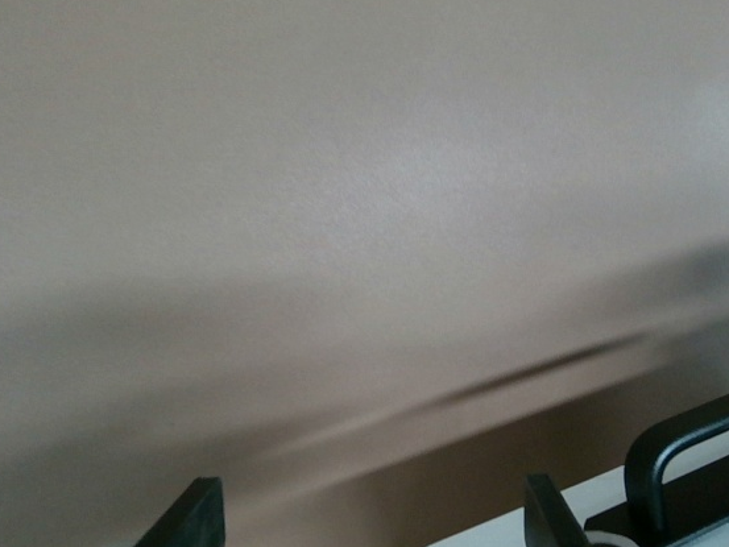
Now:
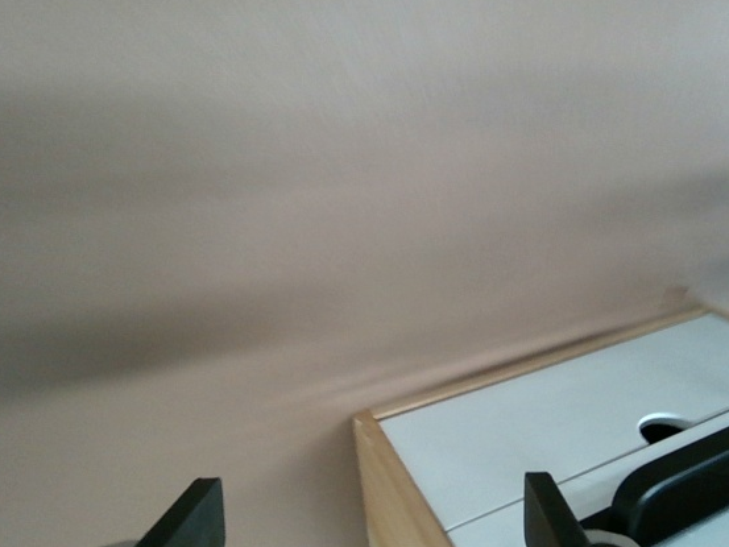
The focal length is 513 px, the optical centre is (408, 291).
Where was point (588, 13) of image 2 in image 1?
[557, 151]
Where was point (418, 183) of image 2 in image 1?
[413, 332]
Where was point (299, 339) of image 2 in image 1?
[309, 505]
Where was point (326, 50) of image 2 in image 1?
[305, 226]
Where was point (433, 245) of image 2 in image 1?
[439, 391]
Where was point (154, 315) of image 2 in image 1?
[160, 494]
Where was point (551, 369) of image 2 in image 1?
hidden
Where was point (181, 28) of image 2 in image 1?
[174, 229]
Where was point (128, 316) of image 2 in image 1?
[134, 498]
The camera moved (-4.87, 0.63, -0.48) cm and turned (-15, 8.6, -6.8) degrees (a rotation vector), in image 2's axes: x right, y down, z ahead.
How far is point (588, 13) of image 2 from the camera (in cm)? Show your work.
Same point in image 1: (557, 151)
Lens distortion: small
Without the rotation = (557, 151) rotated by (15, -8.6, 6.8) degrees = (512, 17)
Shift in x = 512 − 588 = -76 px
Pixels from centre = 512 − 408 = 104 px
Depth = (focal length × move right − pixels from centre × move ahead) ÷ shift = (513 × (-4.87) − 104 × (-0.48)) ÷ (-76) = (-2498.31 − (-49.92)) ÷ (-76) = -2448.39 ÷ (-76) = 32.2 cm
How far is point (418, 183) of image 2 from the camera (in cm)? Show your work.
Same point in image 1: (413, 332)
Lens distortion: small
Without the rotation = (413, 332) rotated by (15, -8.6, 6.8) degrees = (338, 192)
Shift in x = 338 − 418 = -80 px
Pixels from centre = 338 − 408 = -70 px
Depth = (focal length × move right − pixels from centre × move ahead) ÷ shift = (513 × (-4.87) − (-70) × (-0.48)) ÷ (-80) = (-2498.31 − 33.6) ÷ (-80) = -2531.91 ÷ (-80) = 31.6 cm
